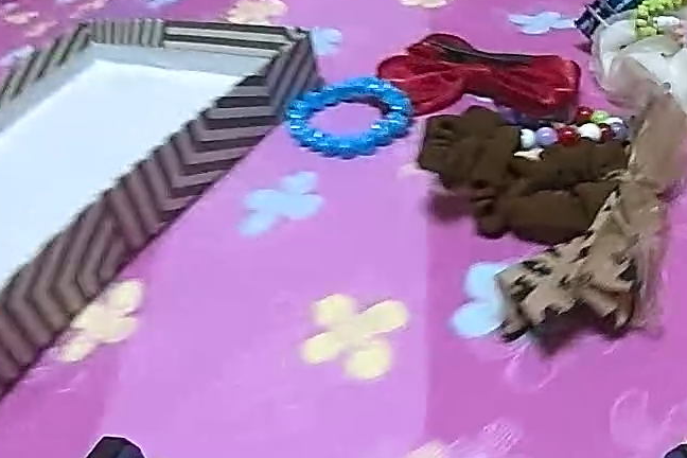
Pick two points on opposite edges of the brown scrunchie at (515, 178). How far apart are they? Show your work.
Real span ~ 7.1 cm
Opposite edges: (417, 159), (608, 195)
Span in pixels = sqrt((608 - 417)**2 + (195 - 159)**2) = 194 px
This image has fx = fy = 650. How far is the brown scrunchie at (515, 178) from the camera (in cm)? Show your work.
Distance from the camera = focal length * real span / span in pixels = 650 * 7.1 / 194 = 23.8 cm
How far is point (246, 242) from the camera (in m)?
0.270
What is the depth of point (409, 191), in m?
0.278
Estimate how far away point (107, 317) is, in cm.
24.9
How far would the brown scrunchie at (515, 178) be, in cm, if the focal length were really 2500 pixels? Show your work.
Distance from the camera = focal length * real span / span in pixels = 2500 * 7.1 / 194 = 91.5 cm
